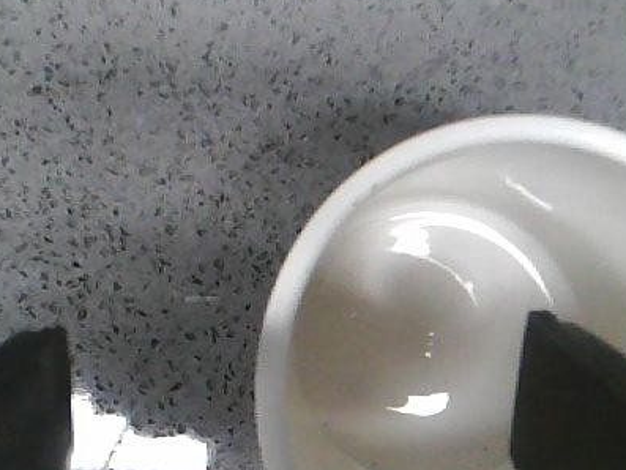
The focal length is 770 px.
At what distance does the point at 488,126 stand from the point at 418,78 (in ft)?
0.30

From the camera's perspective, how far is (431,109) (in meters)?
0.22

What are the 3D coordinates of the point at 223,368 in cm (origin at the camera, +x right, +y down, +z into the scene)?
(-2.5, 3.6, 21.3)

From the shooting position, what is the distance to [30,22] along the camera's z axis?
21.6 centimetres

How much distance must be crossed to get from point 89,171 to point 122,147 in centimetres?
1.1

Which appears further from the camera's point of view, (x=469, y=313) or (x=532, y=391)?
(x=469, y=313)

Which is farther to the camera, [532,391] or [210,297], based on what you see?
[210,297]

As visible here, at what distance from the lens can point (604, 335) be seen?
0.19 m

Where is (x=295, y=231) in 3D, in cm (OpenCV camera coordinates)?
(-0.5, -0.1, 21.7)

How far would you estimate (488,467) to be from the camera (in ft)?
0.70

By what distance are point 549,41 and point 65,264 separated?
0.15 metres

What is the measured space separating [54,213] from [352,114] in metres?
0.09

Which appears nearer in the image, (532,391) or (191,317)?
(532,391)

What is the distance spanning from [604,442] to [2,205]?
17.2cm

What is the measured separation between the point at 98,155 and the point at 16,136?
0.076ft

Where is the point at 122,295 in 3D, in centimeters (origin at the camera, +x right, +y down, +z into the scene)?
(-5.2, 1.7, 21.2)

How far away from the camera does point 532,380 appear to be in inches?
4.27

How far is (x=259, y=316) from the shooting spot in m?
0.21

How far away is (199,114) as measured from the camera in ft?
0.71

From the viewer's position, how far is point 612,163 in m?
0.14

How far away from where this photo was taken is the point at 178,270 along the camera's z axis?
8.41 inches
